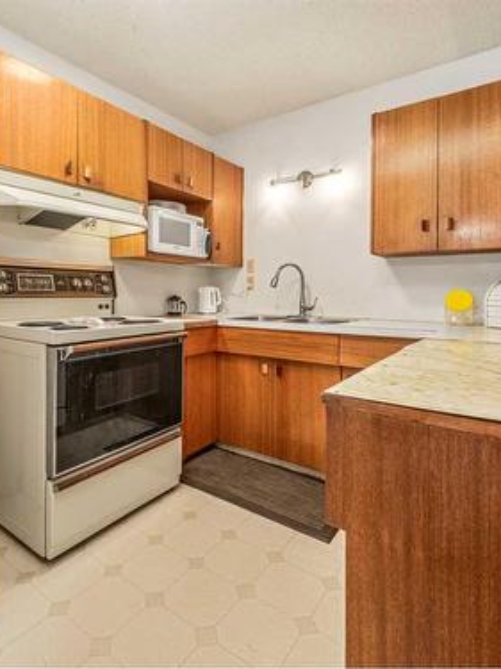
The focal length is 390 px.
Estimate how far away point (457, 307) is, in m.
2.229
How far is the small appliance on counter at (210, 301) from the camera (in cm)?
305.9
